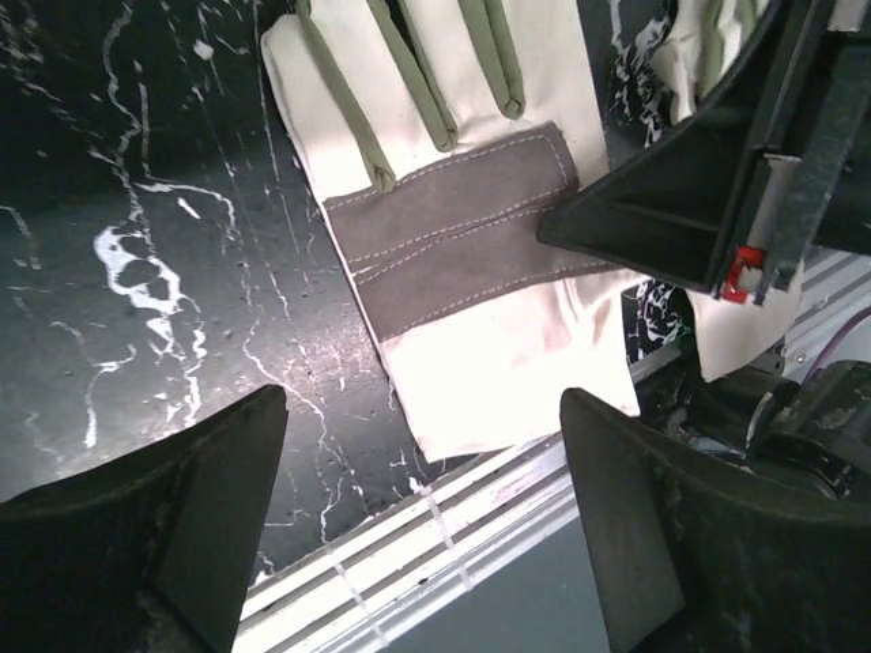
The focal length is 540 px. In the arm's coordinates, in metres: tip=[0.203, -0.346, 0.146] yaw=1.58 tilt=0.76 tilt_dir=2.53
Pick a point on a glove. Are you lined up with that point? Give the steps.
Glove: pixel (437, 146)
Going straight down, the gripper lands at: (293, 304)
Gap right in the image ≈ 0.061 m
Gap up in the image ≈ 0.074 m
Image right, in the arm's axes = (cos(yaw), sin(yaw)) = (cos(1.58), sin(1.58)) = (-0.009, 1.000)
Image up, in the arm's axes = (-sin(yaw), cos(yaw)) = (-1.000, -0.009)
Move = gap right · image right + gap up · image up = 0.061 · (-0.009, 1.000) + 0.074 · (-1.000, -0.009) = (-0.075, 0.060) m
Target = tip + move = (0.203, -0.346) + (-0.075, 0.060) = (0.128, -0.286) m
Distance to move = √((-0.075)² + 0.060²) = 0.096 m
Lined up (within 0.02 m)? 0.096 ≥ 0.02, so no
